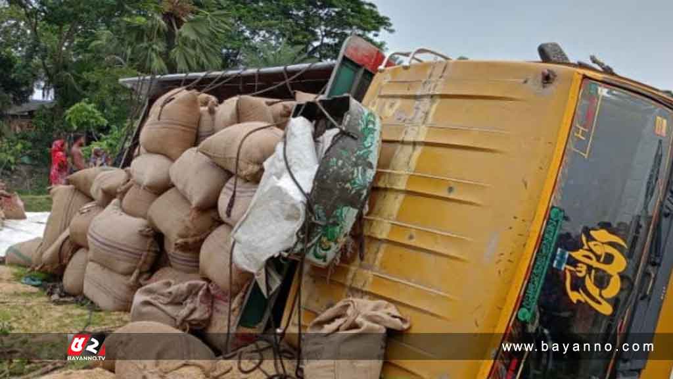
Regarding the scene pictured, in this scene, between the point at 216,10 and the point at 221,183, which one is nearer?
the point at 221,183

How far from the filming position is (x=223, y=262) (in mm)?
2871

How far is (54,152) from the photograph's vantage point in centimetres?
1032

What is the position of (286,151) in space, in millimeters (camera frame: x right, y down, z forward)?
(-188, -146, 2242)

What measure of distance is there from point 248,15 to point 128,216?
54.1 feet

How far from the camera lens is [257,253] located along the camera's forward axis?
2.18 meters

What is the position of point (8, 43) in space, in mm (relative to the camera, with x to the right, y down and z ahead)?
(-9740, -4347, 17609)

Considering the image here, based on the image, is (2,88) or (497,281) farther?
(2,88)

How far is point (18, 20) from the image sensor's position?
55.9 ft

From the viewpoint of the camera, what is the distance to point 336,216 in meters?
2.17

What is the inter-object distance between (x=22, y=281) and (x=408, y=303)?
3471mm

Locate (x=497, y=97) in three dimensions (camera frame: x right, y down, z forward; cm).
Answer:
(59, -34, 216)

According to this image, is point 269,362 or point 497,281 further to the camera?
point 269,362

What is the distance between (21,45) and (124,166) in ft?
48.1

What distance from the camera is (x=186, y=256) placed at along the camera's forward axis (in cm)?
336

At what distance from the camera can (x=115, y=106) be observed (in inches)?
619

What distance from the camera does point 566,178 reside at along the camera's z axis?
1.95m

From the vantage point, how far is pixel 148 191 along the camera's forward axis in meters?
3.84

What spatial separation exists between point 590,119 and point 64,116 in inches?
649

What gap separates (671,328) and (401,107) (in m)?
1.33

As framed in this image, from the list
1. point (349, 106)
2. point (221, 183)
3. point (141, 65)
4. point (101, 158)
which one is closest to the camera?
point (349, 106)

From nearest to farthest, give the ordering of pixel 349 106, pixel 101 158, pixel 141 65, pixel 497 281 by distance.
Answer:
1. pixel 497 281
2. pixel 349 106
3. pixel 101 158
4. pixel 141 65

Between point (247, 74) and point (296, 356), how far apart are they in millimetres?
3052
